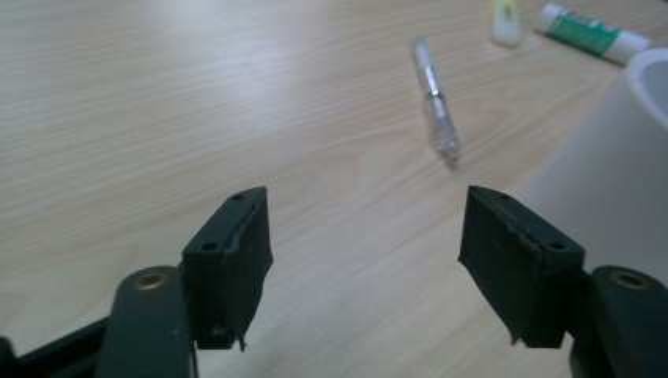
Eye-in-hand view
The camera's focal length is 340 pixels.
How far does the mug @ x=615, y=180 lie from the point of view of this shot? Reply in plain English.
Answer:
I'd estimate 0.122 metres.
Need the camera-distance difference: point x=393, y=21 minus the pen @ x=437, y=95. Reply in plain English.
Answer:
My estimate is 0.081 metres.
camera to point x=276, y=284 distance pls
Reply in plain English.
Answer:
Looks like 0.159 metres.
